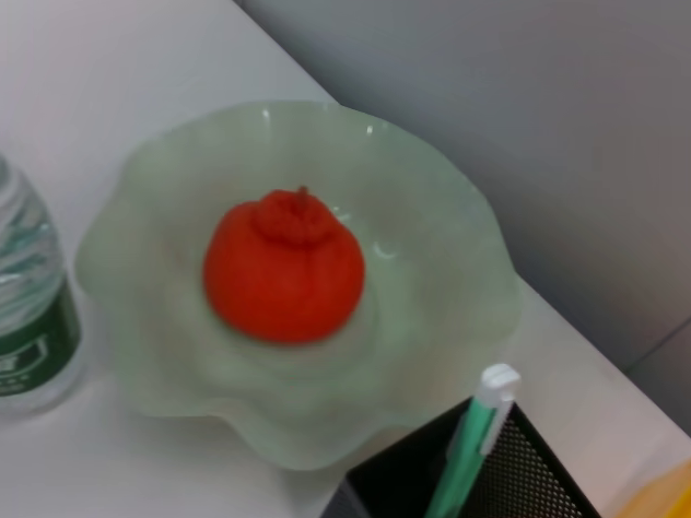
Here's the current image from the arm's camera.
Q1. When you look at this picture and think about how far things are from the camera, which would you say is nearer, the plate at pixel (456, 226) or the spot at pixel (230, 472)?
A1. The spot at pixel (230, 472).

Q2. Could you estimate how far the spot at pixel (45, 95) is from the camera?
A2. 43cm.

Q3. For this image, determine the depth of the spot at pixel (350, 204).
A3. 41cm.

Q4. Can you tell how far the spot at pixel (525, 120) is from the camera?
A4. 39cm.

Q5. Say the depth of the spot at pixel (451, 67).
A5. 41cm.

